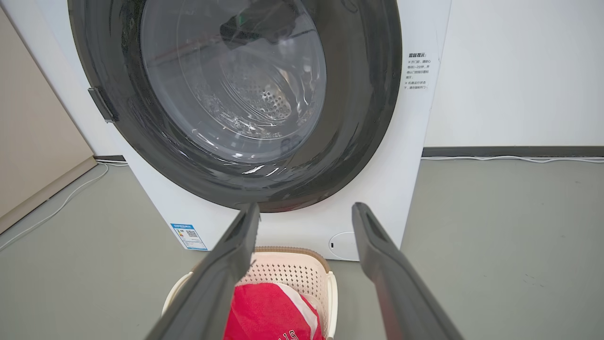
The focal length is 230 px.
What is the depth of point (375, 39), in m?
0.268
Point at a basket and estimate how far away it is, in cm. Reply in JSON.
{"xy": [294, 267], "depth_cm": 50.6}
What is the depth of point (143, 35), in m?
0.341
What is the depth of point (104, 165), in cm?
124.2
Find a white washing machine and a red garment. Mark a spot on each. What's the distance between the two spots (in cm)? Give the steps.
White washing machine: pixel (263, 96), depth ~ 41.2 cm
Red garment: pixel (273, 314), depth ~ 45.3 cm
Difference across the image ~ 41.8 cm
Depth difference = 45.3 - 41.2 = 4.1 cm
Distance = sqrt(difference across the image**2 + depth difference**2) = sqrt(41.8**2 + 4.1**2) = 42.0 cm
